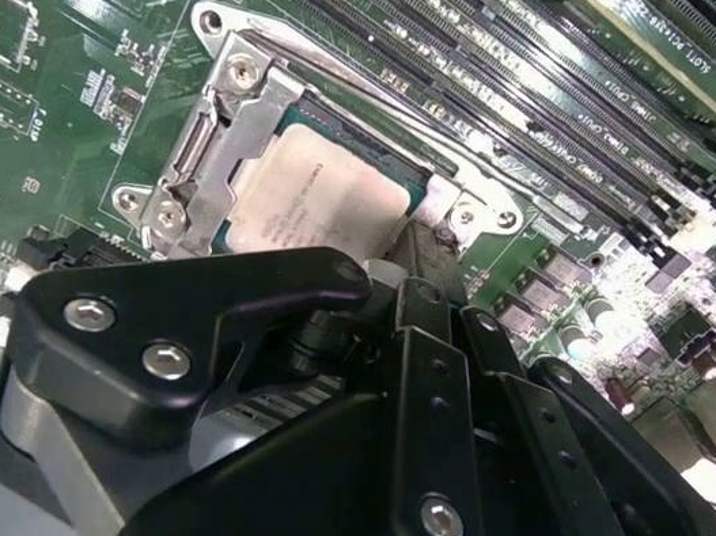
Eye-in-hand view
The picture puts the surface at <669, 467> at a depth of 9.7 centimetres.
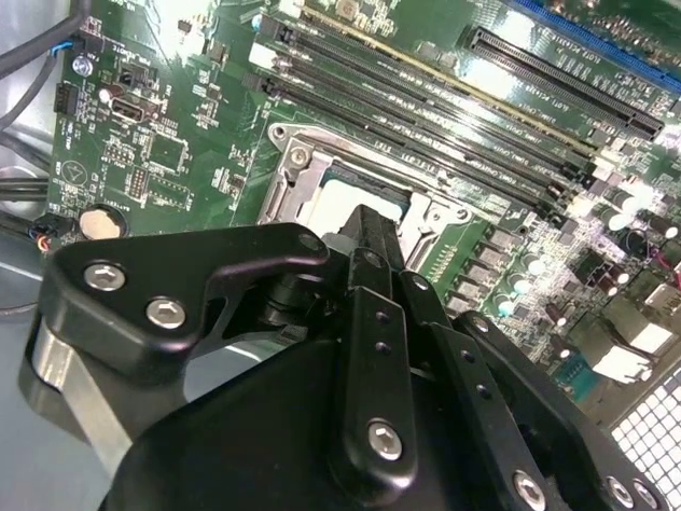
The picture puts the surface at <59, 17> at a depth of 18.7 centimetres.
